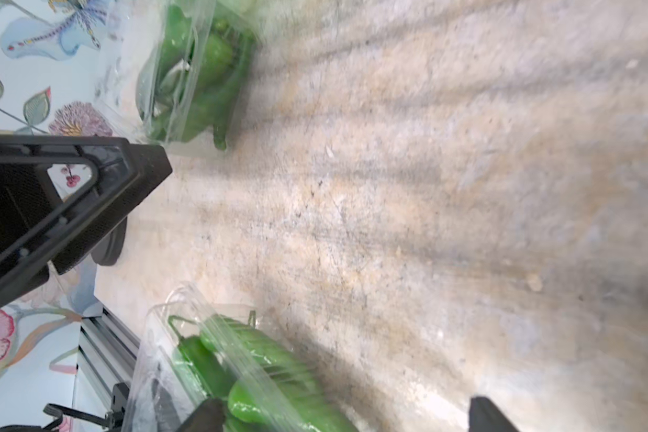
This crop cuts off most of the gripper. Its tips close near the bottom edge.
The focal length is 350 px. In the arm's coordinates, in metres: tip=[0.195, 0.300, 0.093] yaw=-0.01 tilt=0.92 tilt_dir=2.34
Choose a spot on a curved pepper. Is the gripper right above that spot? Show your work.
Curved pepper: at (323, 421)
Where the gripper would land: (470, 368)
Error right in the picture ≈ -0.058 m
Error up in the picture ≈ -0.026 m
Picture right, in the arm's axes = (cos(yaw), sin(yaw)) = (cos(-0.01), sin(-0.01)) = (1.000, -0.010)
Picture up, in the arm's axes = (-sin(yaw), cos(yaw)) = (0.010, 1.000)
Move = error right × picture right + error up × picture up = -0.058 × (1.000, -0.010) + (-0.026) × (0.010, 1.000) = (-0.058, -0.025) m
Goal = tip + move = (0.195, 0.300) + (-0.058, -0.025) = (0.137, 0.275) m
Length of the move = √((-0.058)² + (-0.025)²) = 0.063 m
Lined up (within 0.02 m)? 0.063 ≥ 0.02, so no
